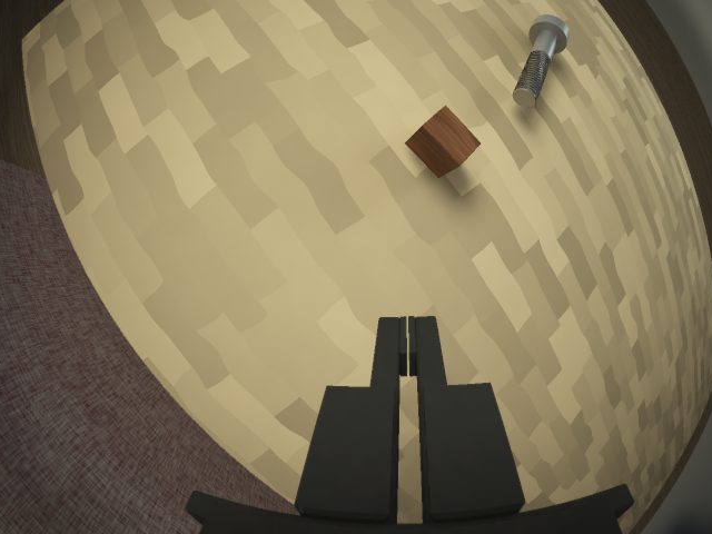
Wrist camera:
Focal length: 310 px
The segment joining point column 204, row 288 and the block seen at column 443, row 142 has a length of 15.8cm.
The distance between the lens and point column 224, row 398 is 16.6cm.
The scene depth at the block seen at column 443, row 142 is 16.1cm.
The camera is separated from point column 220, row 467 by 32.7cm.
From where the picture was taken, the bolt seen at column 540, row 57 is about 18.0cm away.
The range from the camera to point column 100, row 391 is 23.6cm.
Comparing how far point column 661, row 255 and point column 256, row 213 are from the camera, the nearer is point column 256, row 213.
Along the camera's viewing axis, point column 511, row 131 is 20.4cm out.
